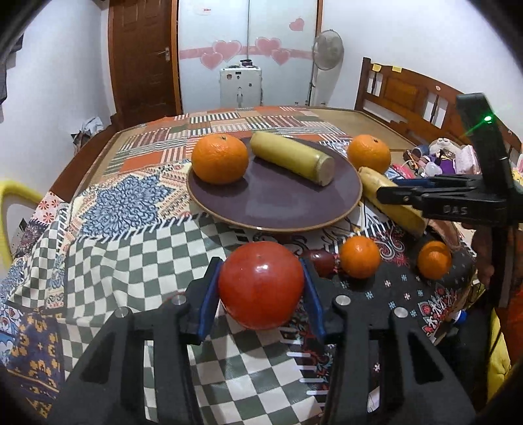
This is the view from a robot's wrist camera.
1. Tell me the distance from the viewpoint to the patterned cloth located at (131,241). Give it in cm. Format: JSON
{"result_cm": 16.8}
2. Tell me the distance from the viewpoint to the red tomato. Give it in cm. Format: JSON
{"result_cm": 8.7}
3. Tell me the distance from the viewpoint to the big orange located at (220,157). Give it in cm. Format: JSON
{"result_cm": 18.9}
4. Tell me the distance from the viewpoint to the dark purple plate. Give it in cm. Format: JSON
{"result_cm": 20.7}
